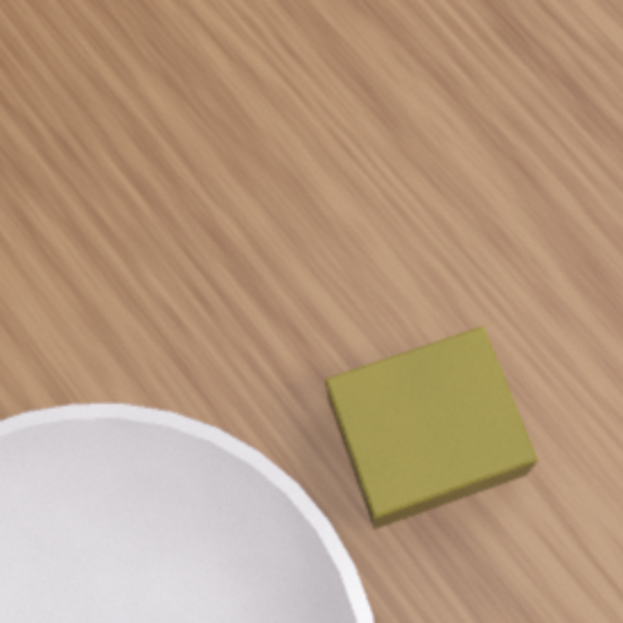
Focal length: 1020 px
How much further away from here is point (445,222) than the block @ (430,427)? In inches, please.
1.5 in
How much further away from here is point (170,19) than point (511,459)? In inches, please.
2.6 in
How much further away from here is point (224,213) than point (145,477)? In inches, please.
1.4 in
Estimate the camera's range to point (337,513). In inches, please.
9.3 in
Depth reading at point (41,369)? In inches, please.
10.0 in
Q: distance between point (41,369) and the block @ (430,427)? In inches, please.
3.8 in
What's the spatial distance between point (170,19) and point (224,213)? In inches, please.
2.3 in
